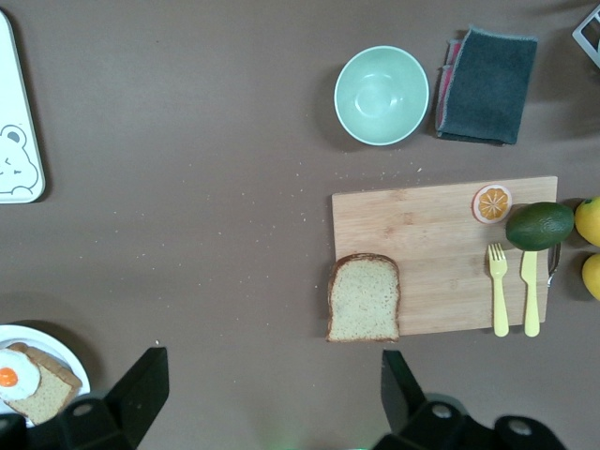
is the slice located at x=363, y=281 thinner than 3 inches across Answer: No.
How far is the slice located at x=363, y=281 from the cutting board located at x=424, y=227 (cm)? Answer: 12.2 centimeters.
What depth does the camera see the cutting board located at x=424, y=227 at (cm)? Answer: 54.0 centimeters.
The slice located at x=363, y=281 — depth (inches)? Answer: 21.4 inches.
